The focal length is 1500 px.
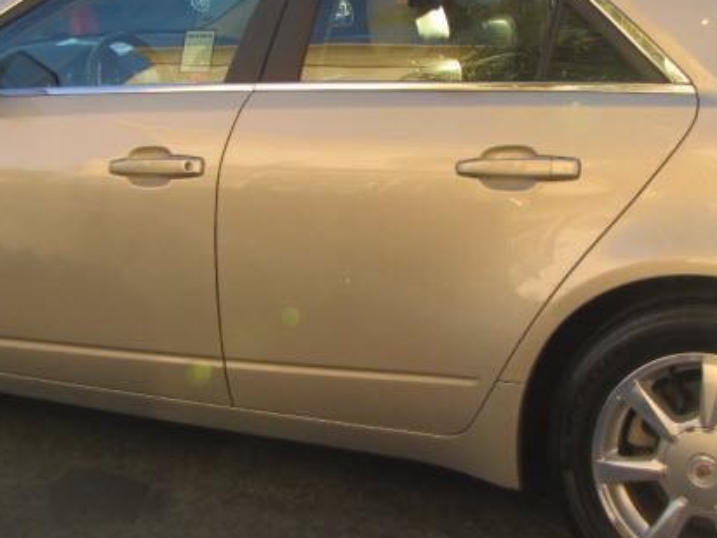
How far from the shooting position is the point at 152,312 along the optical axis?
402 cm

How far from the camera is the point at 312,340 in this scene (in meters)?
3.81

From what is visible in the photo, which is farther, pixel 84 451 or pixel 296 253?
pixel 84 451

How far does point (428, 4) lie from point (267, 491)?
4.86 ft

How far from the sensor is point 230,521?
163 inches

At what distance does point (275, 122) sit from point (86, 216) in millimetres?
614

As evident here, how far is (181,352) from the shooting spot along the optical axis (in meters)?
4.02

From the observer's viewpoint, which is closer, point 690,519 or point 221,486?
point 690,519

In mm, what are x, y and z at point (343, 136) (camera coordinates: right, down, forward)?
(-36, -326, 3688)

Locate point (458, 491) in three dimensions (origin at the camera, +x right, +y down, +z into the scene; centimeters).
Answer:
(29, 64, 430)

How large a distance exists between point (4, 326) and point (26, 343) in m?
0.09

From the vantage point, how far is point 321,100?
3.79m

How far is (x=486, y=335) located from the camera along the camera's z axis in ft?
11.7

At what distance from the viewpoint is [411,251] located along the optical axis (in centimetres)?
360

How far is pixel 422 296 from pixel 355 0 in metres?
0.82

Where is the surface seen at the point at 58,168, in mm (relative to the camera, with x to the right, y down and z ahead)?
(-806, -273, 4074)

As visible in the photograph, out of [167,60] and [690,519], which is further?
[167,60]

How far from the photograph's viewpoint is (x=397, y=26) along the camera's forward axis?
151 inches

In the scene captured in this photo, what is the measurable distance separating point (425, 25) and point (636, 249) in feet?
2.87

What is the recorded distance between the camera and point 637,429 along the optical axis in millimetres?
3505

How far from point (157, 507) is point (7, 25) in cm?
146
